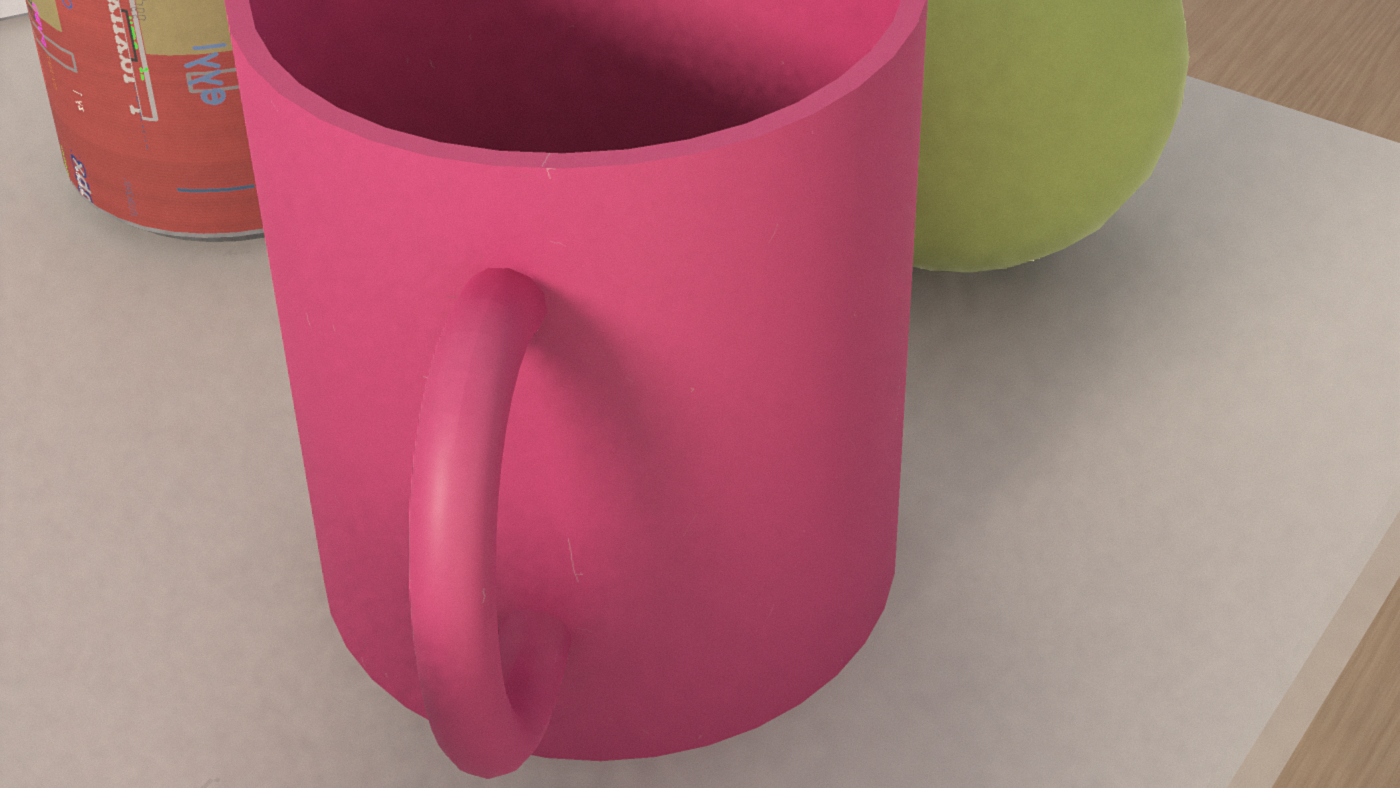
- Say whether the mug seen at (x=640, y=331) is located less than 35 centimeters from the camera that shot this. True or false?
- True
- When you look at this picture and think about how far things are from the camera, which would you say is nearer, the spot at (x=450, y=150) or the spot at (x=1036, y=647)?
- The spot at (x=450, y=150)
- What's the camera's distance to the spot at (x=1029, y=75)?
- 36.6 centimeters
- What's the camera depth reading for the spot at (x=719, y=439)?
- 29.4 centimeters
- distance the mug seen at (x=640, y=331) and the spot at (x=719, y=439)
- 2.2 centimeters
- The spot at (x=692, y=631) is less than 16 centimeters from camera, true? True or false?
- False
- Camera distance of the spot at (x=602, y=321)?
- 27.7 centimeters
